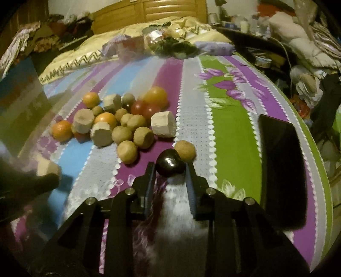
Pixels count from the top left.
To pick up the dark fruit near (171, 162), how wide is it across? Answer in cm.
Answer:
2.5 centimetres.
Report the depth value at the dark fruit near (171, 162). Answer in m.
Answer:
0.116 metres.
